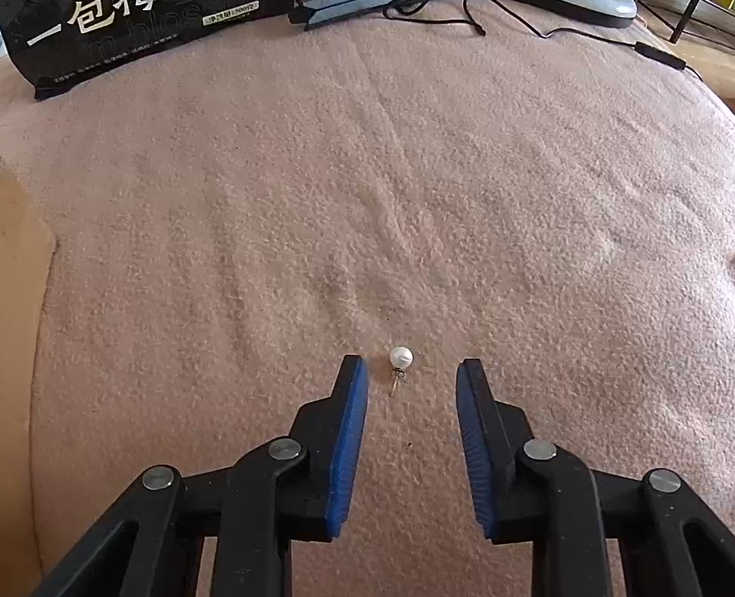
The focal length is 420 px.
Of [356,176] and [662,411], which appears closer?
[662,411]

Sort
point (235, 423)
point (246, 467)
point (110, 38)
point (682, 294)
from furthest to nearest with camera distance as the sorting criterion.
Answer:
point (110, 38) > point (682, 294) > point (235, 423) > point (246, 467)

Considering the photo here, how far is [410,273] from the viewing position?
0.580 feet

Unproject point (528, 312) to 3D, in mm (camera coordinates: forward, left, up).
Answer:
(171, -69, -7)

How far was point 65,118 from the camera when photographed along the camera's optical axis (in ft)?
0.711

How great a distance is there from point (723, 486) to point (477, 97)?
0.269m

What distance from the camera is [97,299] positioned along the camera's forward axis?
0.528 ft

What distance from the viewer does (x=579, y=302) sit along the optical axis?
175mm

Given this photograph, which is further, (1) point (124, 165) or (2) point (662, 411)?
(1) point (124, 165)

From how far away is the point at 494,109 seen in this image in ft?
0.776

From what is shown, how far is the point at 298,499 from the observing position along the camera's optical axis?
7.2cm

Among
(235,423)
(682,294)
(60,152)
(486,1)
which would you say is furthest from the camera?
(486,1)

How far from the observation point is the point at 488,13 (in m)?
0.311

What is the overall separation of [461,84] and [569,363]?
19.1cm

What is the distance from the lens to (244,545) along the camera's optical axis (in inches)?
2.26

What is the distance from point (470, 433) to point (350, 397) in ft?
0.098

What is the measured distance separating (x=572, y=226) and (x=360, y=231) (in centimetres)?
10.8

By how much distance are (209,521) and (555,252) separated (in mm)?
180

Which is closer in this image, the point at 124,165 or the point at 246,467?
the point at 246,467

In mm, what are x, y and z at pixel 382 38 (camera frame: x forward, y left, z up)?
(269, -7, 192)

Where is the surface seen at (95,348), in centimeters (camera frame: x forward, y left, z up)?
(15.1, 11.6, -2.4)

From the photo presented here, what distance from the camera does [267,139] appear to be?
0.209m

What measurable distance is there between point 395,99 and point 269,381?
0.179 metres
